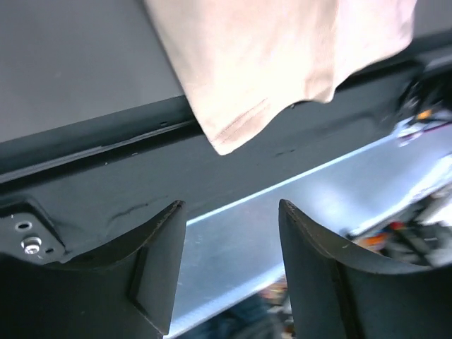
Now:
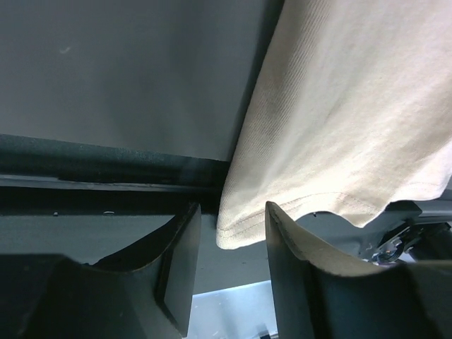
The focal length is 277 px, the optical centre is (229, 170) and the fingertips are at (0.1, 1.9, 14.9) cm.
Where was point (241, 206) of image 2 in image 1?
[215, 120]
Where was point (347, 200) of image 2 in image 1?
[308, 84]
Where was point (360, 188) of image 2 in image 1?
[311, 70]
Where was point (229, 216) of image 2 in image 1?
[210, 129]
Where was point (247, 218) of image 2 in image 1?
[227, 127]
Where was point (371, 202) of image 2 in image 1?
[323, 77]
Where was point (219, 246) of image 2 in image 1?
[219, 153]
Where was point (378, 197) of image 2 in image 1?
[326, 71]
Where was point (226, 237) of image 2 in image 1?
[218, 145]
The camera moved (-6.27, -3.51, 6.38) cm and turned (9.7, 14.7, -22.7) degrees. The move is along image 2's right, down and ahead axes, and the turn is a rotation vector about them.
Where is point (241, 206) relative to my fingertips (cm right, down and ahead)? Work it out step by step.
In image 1: (215, 120)
Lens distortion: small
With the camera's turn undone = (215, 120) rotated by (-9.7, -14.7, 22.7) degrees = (156, 150)
Disparity in x = 156 − 241 = -85 px
Pixels from centre = 156 − 229 = -73 px
Depth = (focal length × move right − pixels from centre × move ahead) ÷ disparity = (277 × (-6.27) − (-73) × 6.38) ÷ (-85) = (-1736.79 − (-465.74)) ÷ (-85) = -1271.05 ÷ (-85) = 15.0 cm
Right of the camera = (x − centre x) × depth ÷ focal length = (241 − 229) × 15.0 ÷ 277 = 0.6 cm
Down from the camera = (y − centre y) × depth ÷ focal length = (206 − 170) × 15.0 ÷ 277 = 1.9 cm
From the fingertips = (right, down, depth) − fingertips = (0.6, 1.9, 15.0) − (0.1, 1.9, 14.9) = (0.5, 0.0, 0.1) cm
Between the fingers? yes
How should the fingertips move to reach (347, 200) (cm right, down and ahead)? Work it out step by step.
In image 1: (308, 84)
Lens distortion: small
With the camera's turn undone = (308, 84) rotated by (-9.7, -14.7, 22.7) degrees = (251, 156)
Disparity in x = 251 − 347 = -96 px
Pixels from centre = 251 − 229 = 22 px
Depth = (focal length × move right − pixels from centre × move ahead) ÷ disparity = (277 × (-6.27) − 22 × 6.38) ÷ (-96) = (-1736.79 − 140.36) ÷ (-96) = -1877.15 ÷ (-96) = 19.6 cm
Right of the camera = (x − centre x) × depth ÷ focal length = (347 − 229) × 19.6 ÷ 277 = 8.3 cm
Down from the camera = (y − centre y) × depth ÷ focal length = (200 − 170) × 19.6 ÷ 277 = 2.1 cm
From the fingertips = (right, down, depth) − fingertips = (8.3, 2.1, 19.6) − (0.1, 1.9, 14.9) = (8.2, 0.2, 4.7) cm
Between the fingers? no
